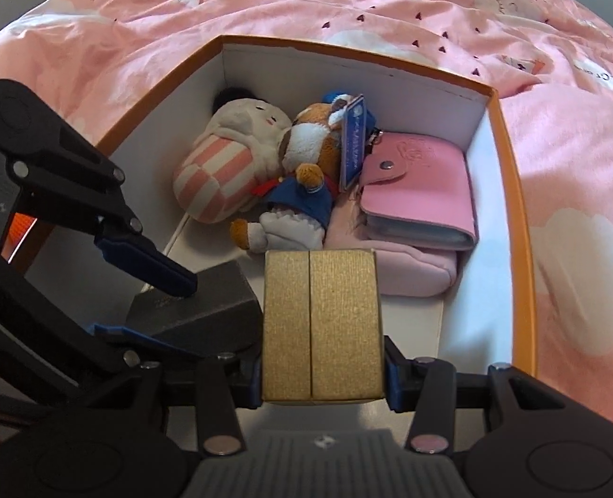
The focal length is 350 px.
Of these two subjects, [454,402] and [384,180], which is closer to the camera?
[454,402]

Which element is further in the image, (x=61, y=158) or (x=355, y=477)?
(x=61, y=158)

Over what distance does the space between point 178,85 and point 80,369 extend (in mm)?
191

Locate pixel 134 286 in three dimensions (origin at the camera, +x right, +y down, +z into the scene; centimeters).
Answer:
(-11.6, 2.4, 21.7)

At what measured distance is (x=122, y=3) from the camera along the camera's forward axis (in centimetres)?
43.1

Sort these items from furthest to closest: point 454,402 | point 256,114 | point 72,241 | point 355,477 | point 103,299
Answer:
1. point 256,114
2. point 103,299
3. point 72,241
4. point 454,402
5. point 355,477

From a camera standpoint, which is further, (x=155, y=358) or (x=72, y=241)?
(x=72, y=241)

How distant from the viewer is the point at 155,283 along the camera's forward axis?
162 millimetres

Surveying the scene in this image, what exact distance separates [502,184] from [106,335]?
0.667ft

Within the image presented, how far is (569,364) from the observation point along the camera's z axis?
0.17 meters

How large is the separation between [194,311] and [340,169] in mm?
130

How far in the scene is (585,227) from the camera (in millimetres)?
204

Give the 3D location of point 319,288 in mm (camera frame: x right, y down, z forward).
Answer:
(4, 13, 123)

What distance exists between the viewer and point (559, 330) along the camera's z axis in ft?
0.61

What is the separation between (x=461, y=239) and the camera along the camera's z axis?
205 mm

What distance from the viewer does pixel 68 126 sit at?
127 millimetres

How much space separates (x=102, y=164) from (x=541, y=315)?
0.27 meters

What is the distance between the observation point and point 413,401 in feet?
0.31

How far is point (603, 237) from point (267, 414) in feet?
0.88

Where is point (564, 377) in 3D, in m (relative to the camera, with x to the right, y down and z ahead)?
(0.166, 0.082, 0.173)

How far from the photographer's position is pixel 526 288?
0.12 metres

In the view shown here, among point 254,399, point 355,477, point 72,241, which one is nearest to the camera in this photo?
point 355,477

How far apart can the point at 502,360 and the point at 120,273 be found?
8.48 inches
